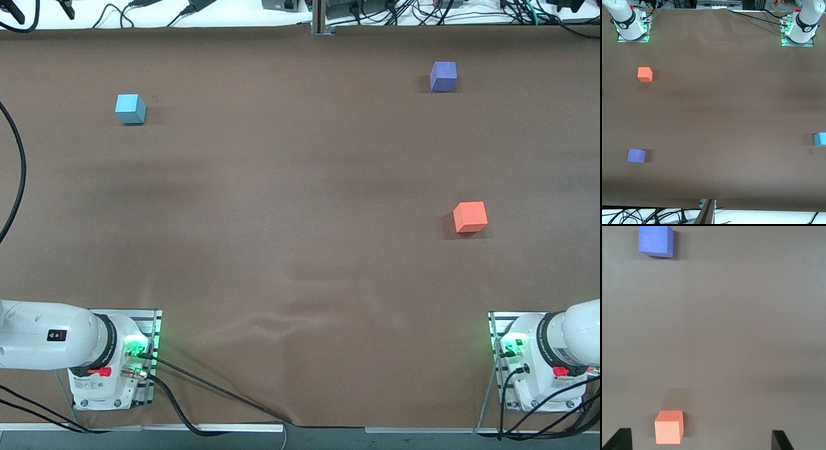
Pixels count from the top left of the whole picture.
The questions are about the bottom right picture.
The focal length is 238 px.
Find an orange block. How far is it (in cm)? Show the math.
Pixel: (669, 426)
Edge pixels: (669, 410), (669, 444)
Apparent span = 444 - 410 = 34 px
True span ≈ 8.4 cm
Distance from the camera = focal length × true span / apparent span = 238 × 8.4 / 34 = 58.8 cm
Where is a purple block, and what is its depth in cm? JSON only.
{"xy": [656, 239], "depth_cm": 49.1}
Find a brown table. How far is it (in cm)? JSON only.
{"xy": [798, 322], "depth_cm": 58.6}
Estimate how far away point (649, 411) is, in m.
0.640
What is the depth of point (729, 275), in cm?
56.2
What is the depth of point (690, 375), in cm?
61.6
